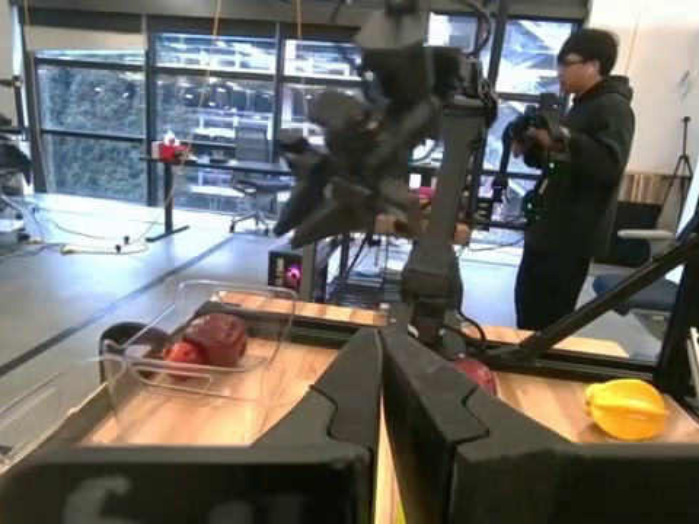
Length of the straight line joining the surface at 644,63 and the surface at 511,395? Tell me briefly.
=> Best guess: 13.8 feet.
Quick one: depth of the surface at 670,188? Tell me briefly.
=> Roughly 12.7 feet.
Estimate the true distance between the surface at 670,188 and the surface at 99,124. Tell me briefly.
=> Best guess: 17.5 feet.
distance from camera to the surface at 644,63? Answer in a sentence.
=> The surface at 644,63 sits about 12.5 feet away.
